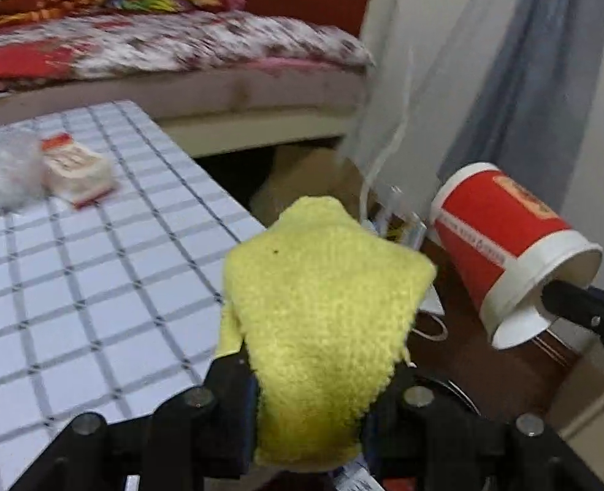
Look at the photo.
- pixel (29,380) depth (cm): 17
- which nearer the yellow cloth near (325,319) or pixel (574,331): yellow cloth near (325,319)
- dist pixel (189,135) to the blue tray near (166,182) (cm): Not in frame.
- more distant of pixel (267,32) / pixel (522,53): pixel (267,32)
- checkered table (x, y): (12,301)
